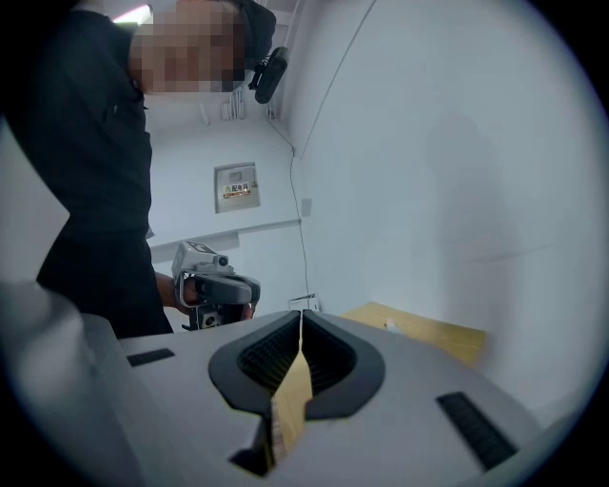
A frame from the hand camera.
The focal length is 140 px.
From where this photo was taken, how far away is the point at (280, 197)? Give it in feet. Answer: roughly 5.0 feet
What's the camera's distance to the point at (363, 321)? Give it in feet. Answer: roughly 2.0 feet
Going by depth from the camera, is the point at (253, 193) the nearer one relative to the point at (179, 280)? Reply YES or NO. Answer: NO
how far apart the point at (318, 226) and the point at (363, 321)
Give it in feet. Answer: roughly 3.0 feet
Tell me: the point at (399, 277) or the point at (206, 132), which is nearer the camera? Answer: the point at (399, 277)
Length of the straight line joining the point at (399, 277) and the point at (280, 197)? Give it in feet. Answer: roughly 4.3 feet
Please estimate how far the point at (206, 132) lies from the point at (253, 193). Give it in feet. Answer: roughly 4.0 feet
